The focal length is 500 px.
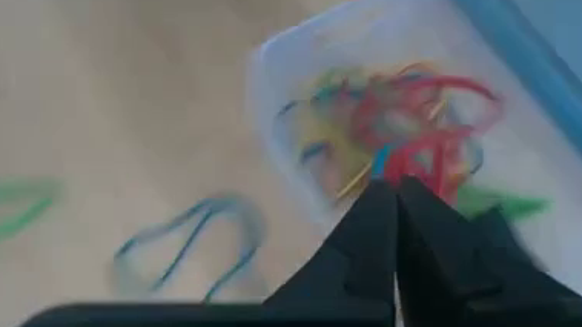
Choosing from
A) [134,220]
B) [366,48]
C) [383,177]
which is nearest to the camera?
[134,220]

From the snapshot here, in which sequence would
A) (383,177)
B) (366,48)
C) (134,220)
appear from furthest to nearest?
1. (366,48)
2. (383,177)
3. (134,220)

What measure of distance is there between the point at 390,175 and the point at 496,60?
0.396 ft

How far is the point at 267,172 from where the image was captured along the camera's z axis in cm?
29.1

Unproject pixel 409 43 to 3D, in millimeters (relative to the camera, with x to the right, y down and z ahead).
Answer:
(81, -82, 331)

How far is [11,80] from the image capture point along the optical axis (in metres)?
0.292

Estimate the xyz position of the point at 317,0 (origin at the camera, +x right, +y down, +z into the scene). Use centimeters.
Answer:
(1.8, -11.2, 33.4)

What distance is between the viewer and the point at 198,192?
11.14 inches

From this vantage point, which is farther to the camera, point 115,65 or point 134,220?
point 115,65

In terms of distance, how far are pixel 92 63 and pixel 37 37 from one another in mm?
37

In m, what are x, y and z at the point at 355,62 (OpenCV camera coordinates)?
(0.043, -0.067, 0.321)

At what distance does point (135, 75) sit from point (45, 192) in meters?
0.082

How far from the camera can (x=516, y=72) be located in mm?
331

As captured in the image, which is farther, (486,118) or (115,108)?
(486,118)

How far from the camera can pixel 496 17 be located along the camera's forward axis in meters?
0.345

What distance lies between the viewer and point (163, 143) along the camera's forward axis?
0.950 ft

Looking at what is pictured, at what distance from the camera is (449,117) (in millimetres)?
314

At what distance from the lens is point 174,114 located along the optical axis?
11.67 inches

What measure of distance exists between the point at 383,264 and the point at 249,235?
213 millimetres

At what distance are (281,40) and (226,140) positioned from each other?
78 mm

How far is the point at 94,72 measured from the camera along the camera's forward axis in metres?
0.299

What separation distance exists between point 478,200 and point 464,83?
0.265 feet

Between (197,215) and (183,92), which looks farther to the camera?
(183,92)
